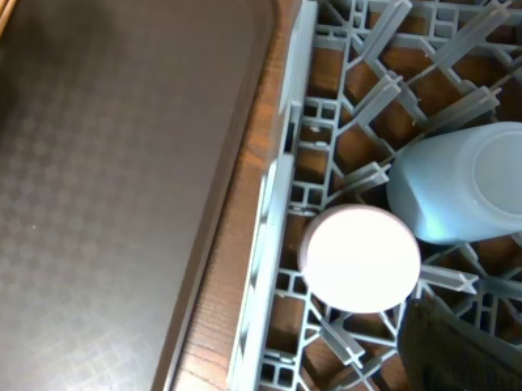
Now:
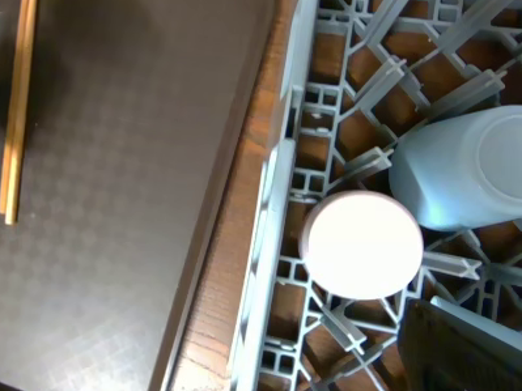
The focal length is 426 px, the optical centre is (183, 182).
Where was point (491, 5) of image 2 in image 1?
[486, 22]
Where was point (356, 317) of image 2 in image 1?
[355, 330]
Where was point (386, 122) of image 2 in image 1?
[384, 136]
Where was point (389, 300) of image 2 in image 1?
[387, 313]
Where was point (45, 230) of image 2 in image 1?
[45, 242]
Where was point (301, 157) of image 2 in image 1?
[300, 170]
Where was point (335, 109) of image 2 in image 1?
[333, 123]
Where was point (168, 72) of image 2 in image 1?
[168, 85]
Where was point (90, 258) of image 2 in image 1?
[90, 269]
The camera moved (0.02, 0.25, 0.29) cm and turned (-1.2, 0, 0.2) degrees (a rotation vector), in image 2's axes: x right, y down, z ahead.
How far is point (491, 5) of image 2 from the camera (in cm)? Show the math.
In image 1: (486, 22)
Lens distortion: small
With the camera's turn undone = (486, 22) rotated by (1.2, 0, -0.2) degrees = (488, 11)
Parallax in y = 11 - 5 = 6 px, too small to triangulate
Estimated depth ≈ 25.9 cm
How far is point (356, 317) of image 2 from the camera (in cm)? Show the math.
In image 1: (355, 330)
Lens distortion: small
With the camera's turn undone = (355, 330) rotated by (1.2, 0, -0.2) degrees = (354, 319)
Parallax in x = 354 - 356 = -2 px, too small to triangulate
Estimated depth ≈ 31.1 cm
